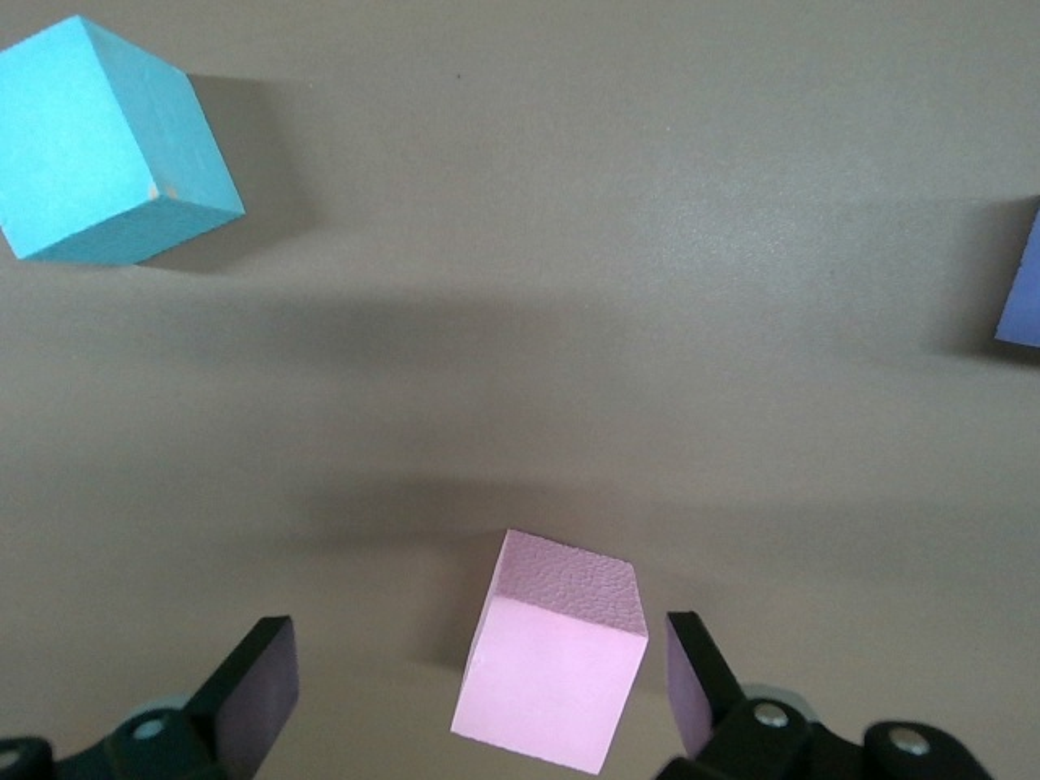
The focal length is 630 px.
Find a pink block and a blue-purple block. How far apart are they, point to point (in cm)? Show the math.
Pink block: pixel (558, 649), depth ≈ 23.2 cm
Blue-purple block: pixel (1016, 320), depth ≈ 24.8 cm
Offset in the image plane ≈ 22.1 cm
Depth offset = 24.8 - 23.2 = 1.6 cm
Distance = √(offset in the image plane² + depth offset²) = √(22.1² + 1.6²) = 22.2 cm
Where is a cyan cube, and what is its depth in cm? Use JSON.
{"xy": [114, 171], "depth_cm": 21.0}
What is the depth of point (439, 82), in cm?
25.5
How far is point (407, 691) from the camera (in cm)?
30.6
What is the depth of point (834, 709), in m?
0.293
